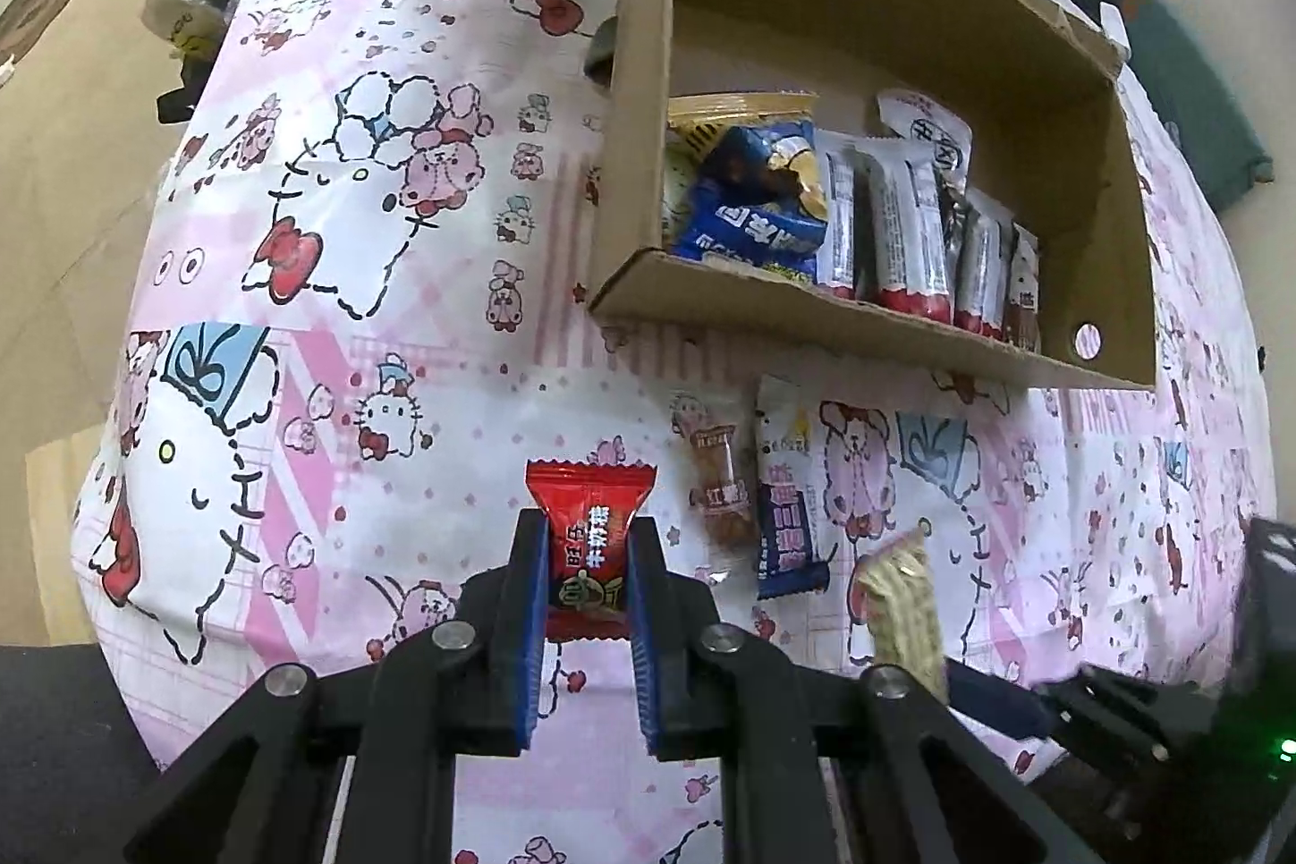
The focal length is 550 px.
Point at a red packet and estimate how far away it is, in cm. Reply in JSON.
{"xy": [588, 503], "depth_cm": 11.9}
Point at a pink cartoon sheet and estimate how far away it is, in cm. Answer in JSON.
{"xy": [359, 325], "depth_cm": 19.6}
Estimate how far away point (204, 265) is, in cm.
20.5
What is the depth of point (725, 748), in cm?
6.2
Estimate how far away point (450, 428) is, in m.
0.196
